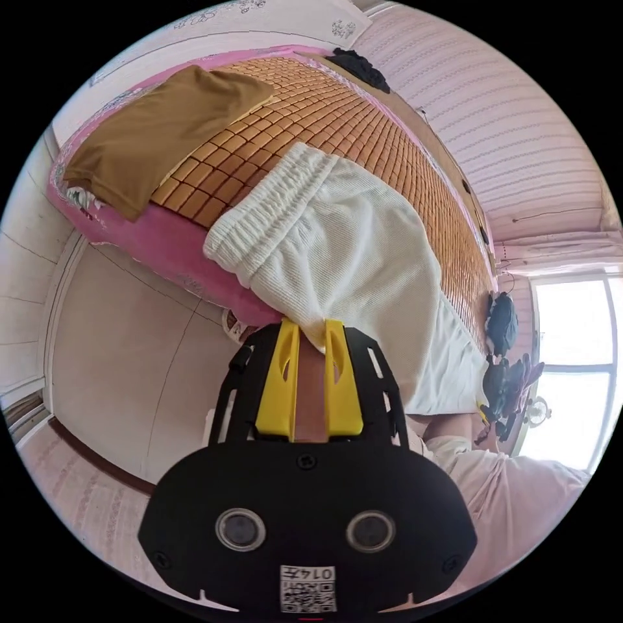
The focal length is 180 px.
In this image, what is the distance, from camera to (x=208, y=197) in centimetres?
16.2

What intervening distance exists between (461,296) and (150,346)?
109.6 centimetres

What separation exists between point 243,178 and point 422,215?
0.450 meters

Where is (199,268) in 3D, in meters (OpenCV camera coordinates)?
(-0.136, -0.059, 0.188)

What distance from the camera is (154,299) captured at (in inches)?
19.27

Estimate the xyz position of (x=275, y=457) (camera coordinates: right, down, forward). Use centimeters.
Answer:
(-1.2, 4.3, 4.6)

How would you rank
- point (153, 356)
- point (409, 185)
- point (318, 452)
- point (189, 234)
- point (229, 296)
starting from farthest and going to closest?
point (153, 356)
point (409, 185)
point (229, 296)
point (189, 234)
point (318, 452)

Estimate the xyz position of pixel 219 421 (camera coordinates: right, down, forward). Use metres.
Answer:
(-0.038, 0.041, 0.060)

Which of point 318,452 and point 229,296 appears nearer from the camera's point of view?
point 318,452

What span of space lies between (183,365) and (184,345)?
0.072m

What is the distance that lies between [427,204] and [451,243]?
18.8 cm

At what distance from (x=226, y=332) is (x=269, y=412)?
1.948 feet

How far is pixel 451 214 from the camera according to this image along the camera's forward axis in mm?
539

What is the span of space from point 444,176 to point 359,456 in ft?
3.753

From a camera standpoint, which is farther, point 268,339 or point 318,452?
point 268,339

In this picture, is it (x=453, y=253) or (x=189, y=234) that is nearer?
(x=189, y=234)

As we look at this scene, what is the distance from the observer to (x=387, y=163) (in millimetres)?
333

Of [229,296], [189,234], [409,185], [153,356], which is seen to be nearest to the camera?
[189,234]

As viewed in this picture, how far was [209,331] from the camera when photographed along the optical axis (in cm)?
58.2

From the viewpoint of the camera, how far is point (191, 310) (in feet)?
1.817

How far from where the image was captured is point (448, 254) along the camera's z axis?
0.471 metres

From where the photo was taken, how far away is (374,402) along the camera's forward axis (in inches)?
2.71

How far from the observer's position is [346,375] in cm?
8.1
